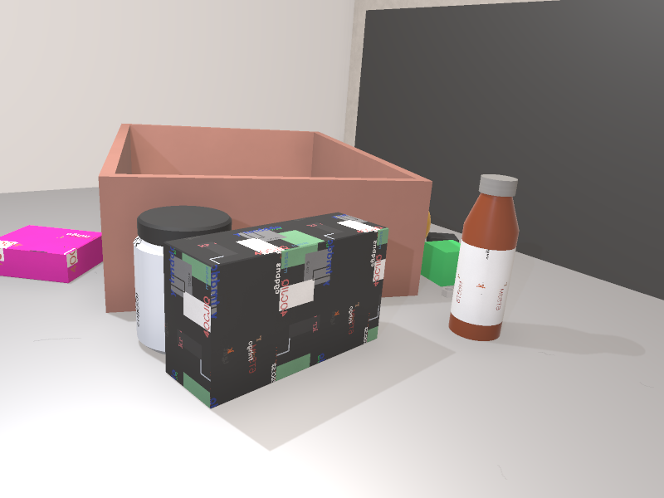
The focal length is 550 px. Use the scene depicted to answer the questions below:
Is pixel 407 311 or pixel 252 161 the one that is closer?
pixel 407 311

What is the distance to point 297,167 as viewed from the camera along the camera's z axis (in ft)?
2.92

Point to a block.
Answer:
(441,261)

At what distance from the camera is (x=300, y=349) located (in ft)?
1.32

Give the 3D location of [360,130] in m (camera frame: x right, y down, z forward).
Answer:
(0.065, -0.269, 1.255)

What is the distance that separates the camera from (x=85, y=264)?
0.56 metres

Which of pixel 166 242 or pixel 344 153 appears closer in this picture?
pixel 166 242

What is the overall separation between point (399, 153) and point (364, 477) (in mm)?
932

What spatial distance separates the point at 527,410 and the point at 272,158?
0.60 meters

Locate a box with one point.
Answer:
(49, 253)

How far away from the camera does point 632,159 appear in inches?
31.78

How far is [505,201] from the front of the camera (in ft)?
1.49

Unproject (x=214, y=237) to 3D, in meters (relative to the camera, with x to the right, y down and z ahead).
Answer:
(-0.081, -0.008, 0.380)

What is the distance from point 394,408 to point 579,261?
2.084 feet

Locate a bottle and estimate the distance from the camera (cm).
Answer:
(485,261), 45.9 cm

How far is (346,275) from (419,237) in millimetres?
156

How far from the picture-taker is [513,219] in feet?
1.50

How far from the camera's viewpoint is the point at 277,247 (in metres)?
0.37

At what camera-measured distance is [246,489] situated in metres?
0.29

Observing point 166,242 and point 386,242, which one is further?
point 386,242
